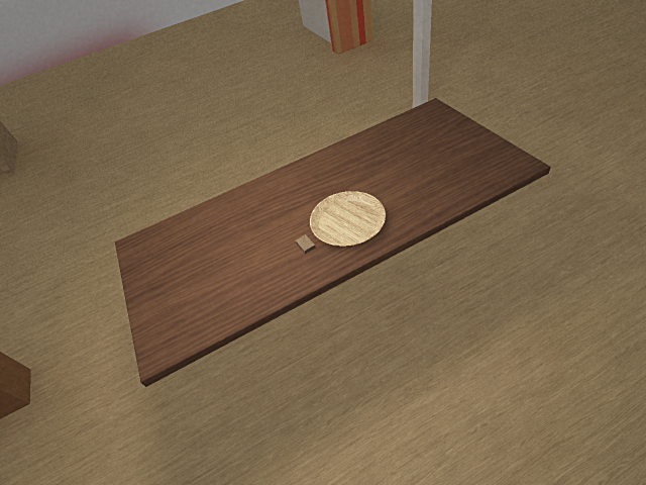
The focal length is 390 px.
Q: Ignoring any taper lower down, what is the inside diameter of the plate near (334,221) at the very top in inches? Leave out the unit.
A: 8.5
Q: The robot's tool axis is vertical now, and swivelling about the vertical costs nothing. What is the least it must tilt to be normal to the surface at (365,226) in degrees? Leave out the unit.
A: 0
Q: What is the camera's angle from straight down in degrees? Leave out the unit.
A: 42
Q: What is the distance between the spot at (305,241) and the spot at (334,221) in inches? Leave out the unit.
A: 4.5
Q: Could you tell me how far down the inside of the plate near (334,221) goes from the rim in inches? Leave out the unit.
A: 0.7
